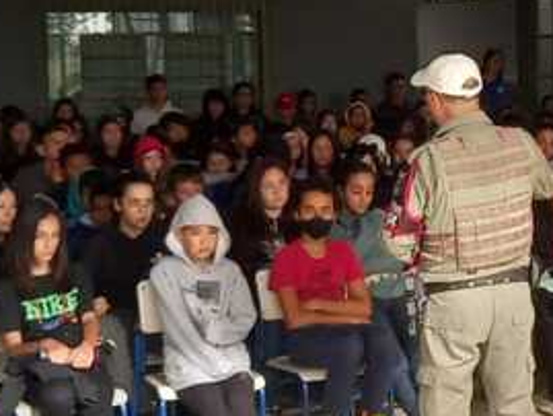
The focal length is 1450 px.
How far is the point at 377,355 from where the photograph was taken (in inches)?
235

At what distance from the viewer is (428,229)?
15.1 feet

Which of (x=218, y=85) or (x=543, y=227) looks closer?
(x=543, y=227)

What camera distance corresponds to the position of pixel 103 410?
5.18 m

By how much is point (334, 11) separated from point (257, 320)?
9.43m

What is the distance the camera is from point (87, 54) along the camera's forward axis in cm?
1430

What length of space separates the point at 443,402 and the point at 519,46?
1163 cm

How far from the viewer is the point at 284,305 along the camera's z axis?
5.86 metres

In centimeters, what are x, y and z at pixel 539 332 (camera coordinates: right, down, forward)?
(122, 59, 674)

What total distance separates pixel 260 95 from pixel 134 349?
9.29 m

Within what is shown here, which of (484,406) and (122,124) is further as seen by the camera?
(122,124)

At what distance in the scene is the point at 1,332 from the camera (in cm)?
530

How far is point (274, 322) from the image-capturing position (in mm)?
6062

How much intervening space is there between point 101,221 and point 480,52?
11091mm

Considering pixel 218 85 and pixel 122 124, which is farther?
pixel 218 85

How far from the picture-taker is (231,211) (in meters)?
6.88

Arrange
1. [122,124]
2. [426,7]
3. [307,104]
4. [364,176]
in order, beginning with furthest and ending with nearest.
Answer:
[426,7] > [307,104] > [122,124] > [364,176]

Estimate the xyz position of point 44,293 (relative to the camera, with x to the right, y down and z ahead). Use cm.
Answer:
(-79, 29, 531)

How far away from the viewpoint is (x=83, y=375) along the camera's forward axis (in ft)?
17.2

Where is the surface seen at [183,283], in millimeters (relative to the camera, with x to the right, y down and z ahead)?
(-326, 270, 5466)

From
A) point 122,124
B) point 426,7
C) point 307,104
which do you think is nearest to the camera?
point 122,124

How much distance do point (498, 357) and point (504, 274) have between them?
0.27m

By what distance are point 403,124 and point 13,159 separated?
2.95 m
